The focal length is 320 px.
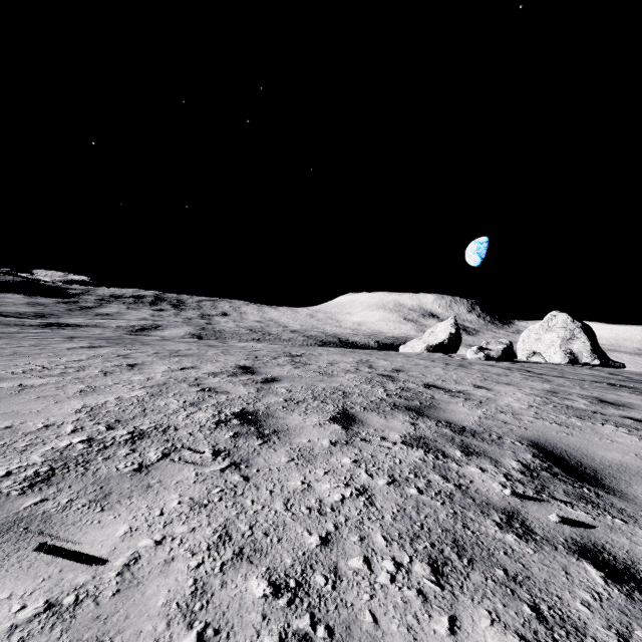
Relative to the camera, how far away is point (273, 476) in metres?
2.10

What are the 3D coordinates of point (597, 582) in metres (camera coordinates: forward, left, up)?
(1.36, -1.17, -1.11)

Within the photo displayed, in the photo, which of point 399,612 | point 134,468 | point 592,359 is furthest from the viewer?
point 592,359

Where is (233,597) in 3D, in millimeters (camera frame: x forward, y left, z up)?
(1202, 329, -1035)

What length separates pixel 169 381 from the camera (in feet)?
15.7

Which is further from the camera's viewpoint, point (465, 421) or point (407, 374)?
point (407, 374)

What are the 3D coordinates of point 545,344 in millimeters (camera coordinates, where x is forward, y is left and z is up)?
(31422, -21946, -2308)

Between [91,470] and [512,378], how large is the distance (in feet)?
29.2

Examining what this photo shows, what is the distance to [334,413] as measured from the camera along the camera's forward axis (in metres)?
3.67

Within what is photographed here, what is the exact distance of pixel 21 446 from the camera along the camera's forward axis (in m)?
2.33

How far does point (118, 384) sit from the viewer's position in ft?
14.5

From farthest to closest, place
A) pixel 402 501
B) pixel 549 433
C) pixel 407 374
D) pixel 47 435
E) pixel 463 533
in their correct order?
pixel 407 374 > pixel 549 433 > pixel 47 435 > pixel 402 501 > pixel 463 533

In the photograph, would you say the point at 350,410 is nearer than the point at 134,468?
No

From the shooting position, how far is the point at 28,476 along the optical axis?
1952mm

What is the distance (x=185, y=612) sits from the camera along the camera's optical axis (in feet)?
3.72

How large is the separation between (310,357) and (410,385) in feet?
17.5

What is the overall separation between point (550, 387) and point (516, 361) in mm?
13120

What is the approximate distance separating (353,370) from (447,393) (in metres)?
2.66

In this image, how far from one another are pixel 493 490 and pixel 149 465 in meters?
2.30

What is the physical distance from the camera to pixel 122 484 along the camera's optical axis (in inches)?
76.1

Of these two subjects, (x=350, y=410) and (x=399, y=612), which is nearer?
(x=399, y=612)

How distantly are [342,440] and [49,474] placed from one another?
205 centimetres

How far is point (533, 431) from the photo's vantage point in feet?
11.6
